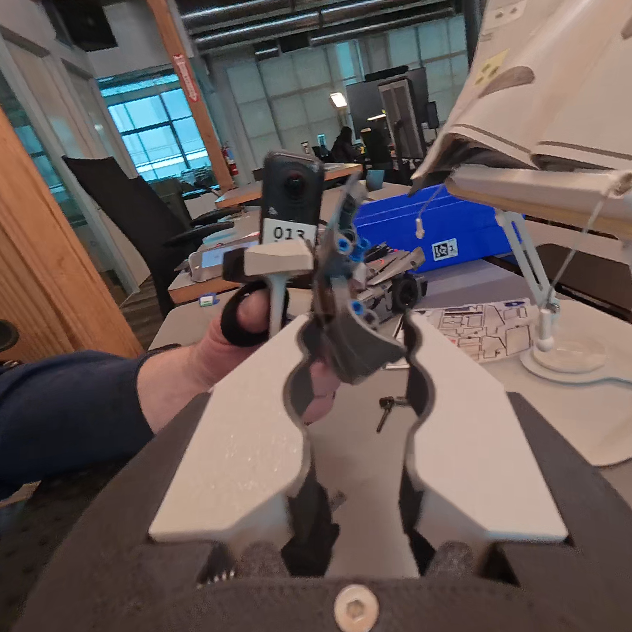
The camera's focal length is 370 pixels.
Question: If you measured straight from the blue bin located at (436, 223) to the white stand located at (629, 402) with a ruler, what would you get? Measure in inches. No need to be exact.
Answer: 16 inches

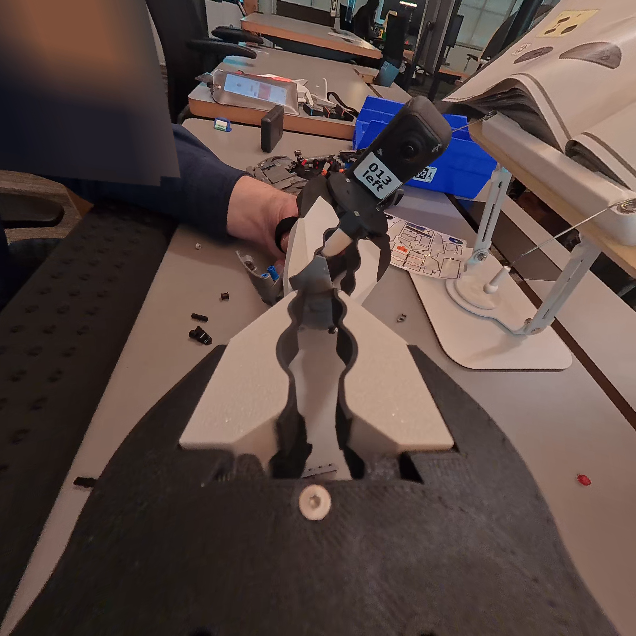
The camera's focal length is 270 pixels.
Question: If you measured straight from the part-built model located at (285, 172) to the sticker sheet located at (426, 251) with a ruler, what would you get? Measure in inches. No need to be exact.
Answer: 10 inches

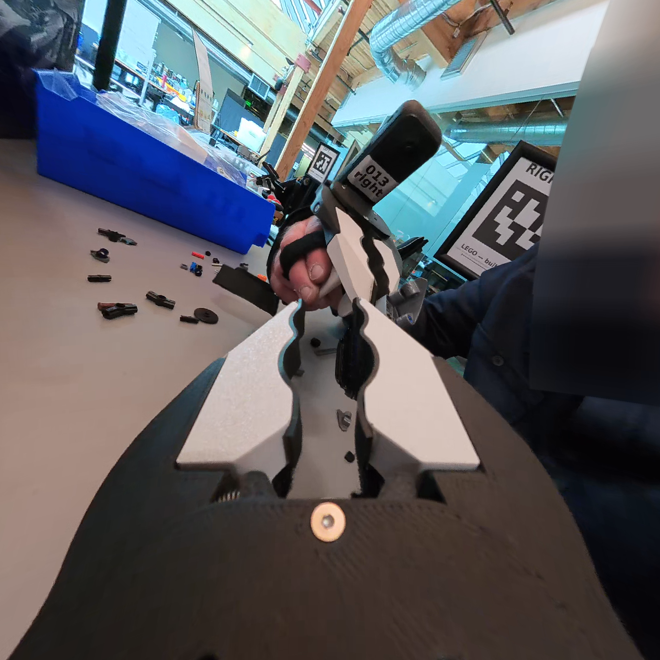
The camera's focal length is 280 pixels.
Question: If you measured straight from the blue bin located at (143, 167) to the surface at (61, 43) with a ruler, what would you get? Measure in inches. No need to be exact.
Answer: 8 inches

